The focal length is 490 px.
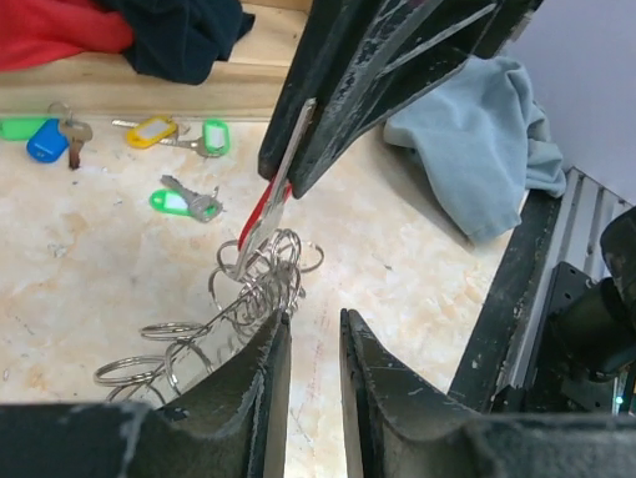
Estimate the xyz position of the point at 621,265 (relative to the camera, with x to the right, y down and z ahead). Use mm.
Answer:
(211, 18, 337)

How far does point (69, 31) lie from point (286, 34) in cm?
30.0

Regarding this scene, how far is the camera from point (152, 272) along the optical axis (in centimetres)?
32.4

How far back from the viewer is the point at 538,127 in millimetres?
546

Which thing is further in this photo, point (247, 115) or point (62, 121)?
point (247, 115)

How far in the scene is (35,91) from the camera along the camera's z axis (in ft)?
1.171

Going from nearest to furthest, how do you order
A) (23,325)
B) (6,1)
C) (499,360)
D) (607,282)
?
(23,325) < (6,1) < (607,282) < (499,360)

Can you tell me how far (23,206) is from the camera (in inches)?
12.67

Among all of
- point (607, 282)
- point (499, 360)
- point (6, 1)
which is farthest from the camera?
point (499, 360)

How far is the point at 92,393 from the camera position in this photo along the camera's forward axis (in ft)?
0.858

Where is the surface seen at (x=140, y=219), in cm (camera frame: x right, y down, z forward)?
(-12.8, -1.4, 34.9)

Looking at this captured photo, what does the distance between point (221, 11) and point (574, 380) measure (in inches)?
18.12

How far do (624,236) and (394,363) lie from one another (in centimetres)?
31.5

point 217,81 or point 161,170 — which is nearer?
point 161,170

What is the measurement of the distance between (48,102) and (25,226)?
111mm

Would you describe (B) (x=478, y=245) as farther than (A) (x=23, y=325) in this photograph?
Yes

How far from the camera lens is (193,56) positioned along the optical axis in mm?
357

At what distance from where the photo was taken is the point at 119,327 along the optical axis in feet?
0.956

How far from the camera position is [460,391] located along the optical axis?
0.370 metres

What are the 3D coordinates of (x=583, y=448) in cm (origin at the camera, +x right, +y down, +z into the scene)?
(1.8, 1.4, 3.1)

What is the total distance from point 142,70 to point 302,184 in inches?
11.24

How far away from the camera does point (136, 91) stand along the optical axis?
1.290 feet

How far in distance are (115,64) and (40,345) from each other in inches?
8.55
